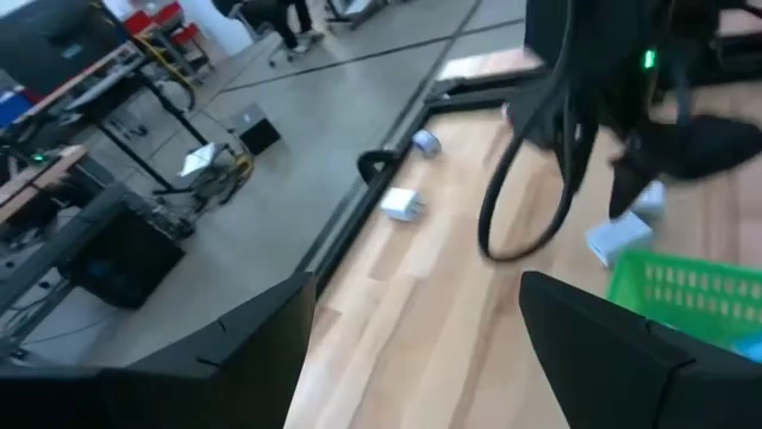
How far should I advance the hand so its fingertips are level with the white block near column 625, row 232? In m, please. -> 0.238m
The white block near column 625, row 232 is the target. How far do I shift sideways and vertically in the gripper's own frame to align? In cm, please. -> 21.6cm right, 8.1cm down
